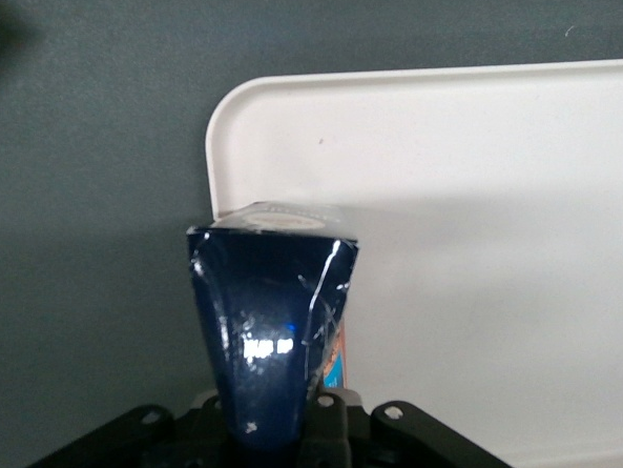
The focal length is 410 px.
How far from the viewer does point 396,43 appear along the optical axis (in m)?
0.21

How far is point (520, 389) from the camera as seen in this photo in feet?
0.85

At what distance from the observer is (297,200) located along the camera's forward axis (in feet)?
0.70

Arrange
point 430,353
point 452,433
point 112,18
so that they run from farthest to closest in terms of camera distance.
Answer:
1. point 430,353
2. point 112,18
3. point 452,433

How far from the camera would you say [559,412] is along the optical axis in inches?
10.52

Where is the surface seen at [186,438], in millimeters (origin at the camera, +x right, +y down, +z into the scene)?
(-31, 51, 101)

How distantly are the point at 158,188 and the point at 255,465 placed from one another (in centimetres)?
15.0

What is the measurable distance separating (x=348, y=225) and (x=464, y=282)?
0.08m

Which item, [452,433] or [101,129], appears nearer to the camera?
[452,433]

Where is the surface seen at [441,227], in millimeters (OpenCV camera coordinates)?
(73, -4, 227)

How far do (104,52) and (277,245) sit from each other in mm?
161

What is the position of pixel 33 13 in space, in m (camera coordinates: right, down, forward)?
(-0.130, -0.103, 0.188)

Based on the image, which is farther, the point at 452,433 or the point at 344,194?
the point at 344,194

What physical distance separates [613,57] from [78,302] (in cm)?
31.9

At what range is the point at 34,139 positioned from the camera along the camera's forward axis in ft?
0.65

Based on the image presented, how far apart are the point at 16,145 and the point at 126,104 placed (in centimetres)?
5.7

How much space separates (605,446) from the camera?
276mm

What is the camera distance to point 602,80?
0.22m

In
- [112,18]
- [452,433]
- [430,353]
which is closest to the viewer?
[452,433]

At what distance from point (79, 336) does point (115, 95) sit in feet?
0.43

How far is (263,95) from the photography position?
0.664 ft

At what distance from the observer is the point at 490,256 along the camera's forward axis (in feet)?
0.77
